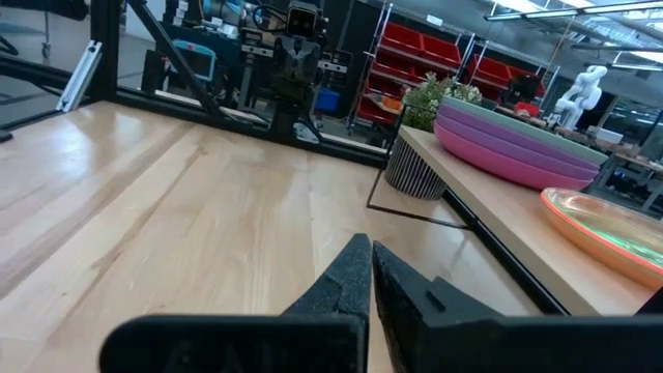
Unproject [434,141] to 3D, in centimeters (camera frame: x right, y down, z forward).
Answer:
(13.2, -6.2, 44.4)

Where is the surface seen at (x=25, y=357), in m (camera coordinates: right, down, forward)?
(-0.193, 0.106, 0.208)

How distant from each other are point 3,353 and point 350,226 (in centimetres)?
35.1

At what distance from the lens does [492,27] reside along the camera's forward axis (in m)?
4.023

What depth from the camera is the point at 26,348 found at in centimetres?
21.3

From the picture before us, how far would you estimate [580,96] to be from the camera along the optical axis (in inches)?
120.93

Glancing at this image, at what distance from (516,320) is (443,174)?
1.045ft

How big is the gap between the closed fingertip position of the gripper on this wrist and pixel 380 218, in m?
0.417

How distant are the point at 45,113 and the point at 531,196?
0.659 meters

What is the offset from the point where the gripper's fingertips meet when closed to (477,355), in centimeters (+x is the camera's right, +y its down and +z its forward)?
(0.7, 0.2, -6.8)

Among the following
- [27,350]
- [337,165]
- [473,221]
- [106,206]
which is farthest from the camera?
[337,165]

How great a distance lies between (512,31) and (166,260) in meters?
4.812

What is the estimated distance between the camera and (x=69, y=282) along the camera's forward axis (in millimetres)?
263

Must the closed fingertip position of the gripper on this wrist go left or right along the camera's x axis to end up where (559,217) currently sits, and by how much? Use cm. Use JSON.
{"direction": "right", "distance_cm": 15.6}

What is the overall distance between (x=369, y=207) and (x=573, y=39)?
4874 millimetres

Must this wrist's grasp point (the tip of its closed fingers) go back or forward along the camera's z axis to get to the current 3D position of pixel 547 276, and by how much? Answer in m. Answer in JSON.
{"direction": "forward", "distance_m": 0.093}

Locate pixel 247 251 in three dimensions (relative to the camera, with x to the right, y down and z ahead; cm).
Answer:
(-9.4, 6.7, 35.9)

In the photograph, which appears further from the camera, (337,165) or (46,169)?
(337,165)

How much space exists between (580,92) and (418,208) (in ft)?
11.107

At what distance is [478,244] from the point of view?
53.9 cm

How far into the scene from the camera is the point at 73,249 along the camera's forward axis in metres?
0.292

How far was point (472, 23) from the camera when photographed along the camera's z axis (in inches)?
157.13

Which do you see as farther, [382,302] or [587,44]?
[587,44]

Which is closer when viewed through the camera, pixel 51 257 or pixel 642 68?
pixel 51 257

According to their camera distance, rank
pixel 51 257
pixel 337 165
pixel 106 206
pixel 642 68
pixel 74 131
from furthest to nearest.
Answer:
pixel 642 68 > pixel 337 165 > pixel 74 131 > pixel 106 206 > pixel 51 257

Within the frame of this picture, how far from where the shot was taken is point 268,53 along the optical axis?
51.9 cm

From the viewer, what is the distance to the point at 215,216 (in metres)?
0.397
